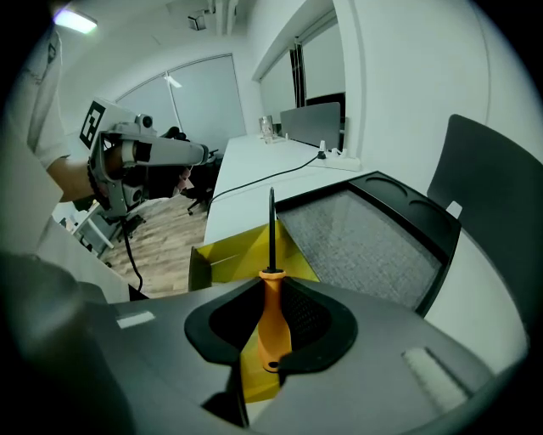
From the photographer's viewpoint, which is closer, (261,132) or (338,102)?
(338,102)

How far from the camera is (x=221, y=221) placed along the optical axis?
0.972 ft

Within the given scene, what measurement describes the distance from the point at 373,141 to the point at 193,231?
1739 mm

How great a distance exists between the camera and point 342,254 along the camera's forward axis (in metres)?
0.126

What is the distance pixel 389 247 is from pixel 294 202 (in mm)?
143

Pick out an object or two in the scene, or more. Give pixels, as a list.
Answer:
- ceiling lamp [73, 18]

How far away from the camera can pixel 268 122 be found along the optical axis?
3.012 feet

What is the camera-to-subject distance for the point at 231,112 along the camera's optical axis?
190.6 cm

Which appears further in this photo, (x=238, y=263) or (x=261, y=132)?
(x=261, y=132)

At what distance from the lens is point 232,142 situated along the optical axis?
5.052 ft

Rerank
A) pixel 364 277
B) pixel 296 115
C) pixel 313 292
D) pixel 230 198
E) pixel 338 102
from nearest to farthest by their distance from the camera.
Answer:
pixel 313 292 < pixel 364 277 < pixel 230 198 < pixel 338 102 < pixel 296 115

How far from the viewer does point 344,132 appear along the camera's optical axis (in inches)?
21.04

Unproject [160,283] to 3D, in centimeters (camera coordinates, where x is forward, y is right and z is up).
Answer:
(86.9, -103.0, -63.2)

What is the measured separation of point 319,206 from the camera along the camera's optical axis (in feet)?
0.631

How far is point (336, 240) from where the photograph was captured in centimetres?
14.1

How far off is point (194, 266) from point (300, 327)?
147 millimetres

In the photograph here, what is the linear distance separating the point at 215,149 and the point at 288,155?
7.141 feet

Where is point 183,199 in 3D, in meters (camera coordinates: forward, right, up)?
(2.054, -1.624, 0.282)
